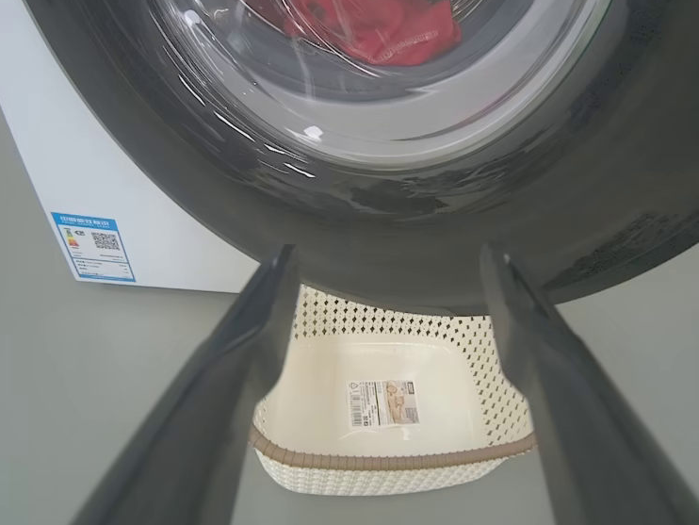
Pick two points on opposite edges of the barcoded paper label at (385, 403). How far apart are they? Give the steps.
Actual span ≈ 8.0 cm
Edges: (349, 403), (416, 403)
Span in pixels = 416 - 349 = 67 px
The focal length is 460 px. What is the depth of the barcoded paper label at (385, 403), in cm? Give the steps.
Depth = focal length × actual span / span in pixels = 460 × 8.0 / 67 = 54.9 cm
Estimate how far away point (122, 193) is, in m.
0.47
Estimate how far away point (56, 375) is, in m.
0.50
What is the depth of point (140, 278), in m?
0.56
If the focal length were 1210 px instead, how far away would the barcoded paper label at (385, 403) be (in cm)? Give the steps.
Depth = focal length × actual span / span in pixels = 1210 × 8.0 / 67 = 144.5 cm
